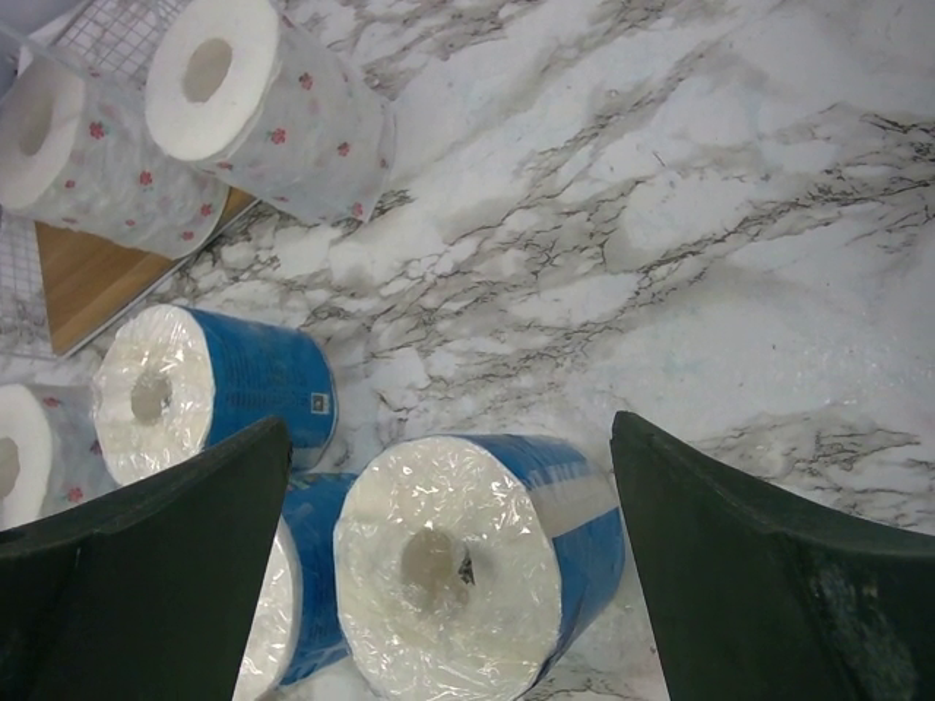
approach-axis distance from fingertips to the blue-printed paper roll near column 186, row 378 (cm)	11.2
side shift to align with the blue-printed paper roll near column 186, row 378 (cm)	left 15.0
